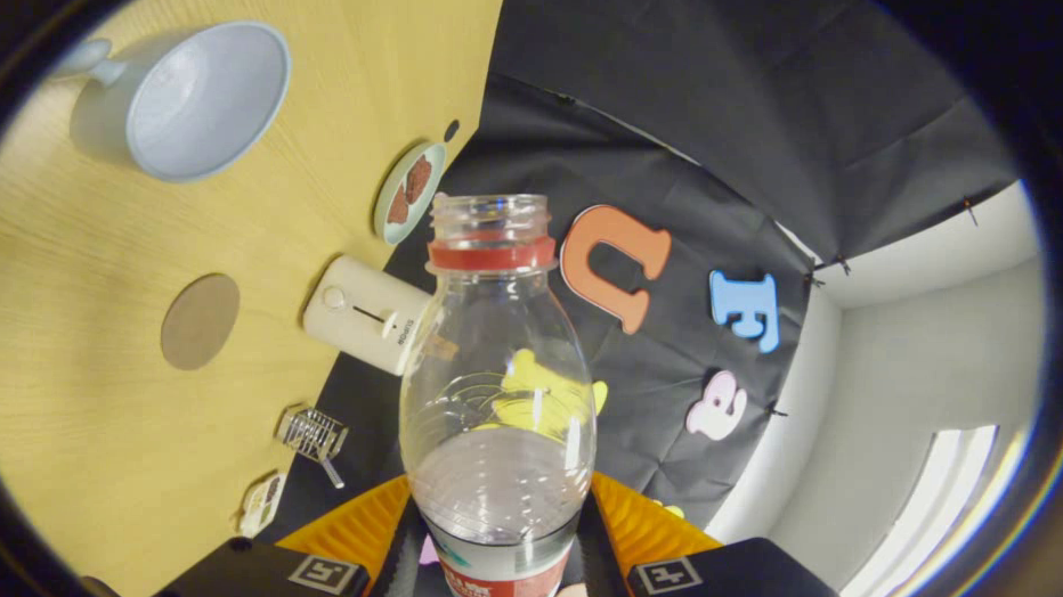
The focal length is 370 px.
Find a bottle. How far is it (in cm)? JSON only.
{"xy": [496, 405], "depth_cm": 8.9}
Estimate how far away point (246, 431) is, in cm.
43.2
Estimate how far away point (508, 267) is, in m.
0.086
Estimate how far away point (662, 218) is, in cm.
100.1
